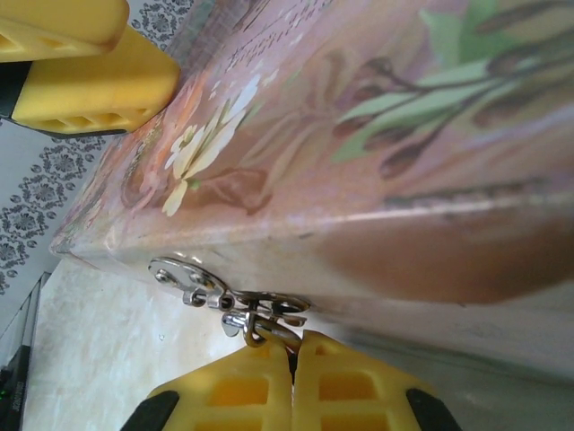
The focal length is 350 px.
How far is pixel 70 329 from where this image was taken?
35.6 centimetres

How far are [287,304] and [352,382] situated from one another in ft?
0.076

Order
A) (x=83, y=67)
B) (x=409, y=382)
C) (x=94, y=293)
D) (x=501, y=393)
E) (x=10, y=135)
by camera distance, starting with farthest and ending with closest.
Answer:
(x=10, y=135)
(x=94, y=293)
(x=83, y=67)
(x=501, y=393)
(x=409, y=382)

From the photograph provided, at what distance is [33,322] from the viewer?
1.608ft

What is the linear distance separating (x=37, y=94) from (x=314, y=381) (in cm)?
13.7

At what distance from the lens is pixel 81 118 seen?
13.5 cm

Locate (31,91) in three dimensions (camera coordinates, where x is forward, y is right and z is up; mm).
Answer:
(128, -94, 47)

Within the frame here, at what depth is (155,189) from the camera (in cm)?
8.9

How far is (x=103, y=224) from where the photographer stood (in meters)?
0.105

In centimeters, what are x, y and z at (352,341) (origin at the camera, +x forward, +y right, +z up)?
(12.4, 2.3, -4.3)

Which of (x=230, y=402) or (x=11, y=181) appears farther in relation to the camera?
(x=11, y=181)

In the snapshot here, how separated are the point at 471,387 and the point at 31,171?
0.688 m

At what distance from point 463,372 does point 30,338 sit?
545 mm

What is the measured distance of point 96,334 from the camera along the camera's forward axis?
29.8cm

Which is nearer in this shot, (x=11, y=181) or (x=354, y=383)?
(x=354, y=383)

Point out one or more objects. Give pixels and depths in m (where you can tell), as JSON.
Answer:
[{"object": "pink tin", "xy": [404, 135]}, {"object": "hasp", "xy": [193, 279], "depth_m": 0.083}]

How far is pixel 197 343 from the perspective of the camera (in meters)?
0.188

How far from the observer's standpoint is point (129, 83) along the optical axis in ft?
0.407
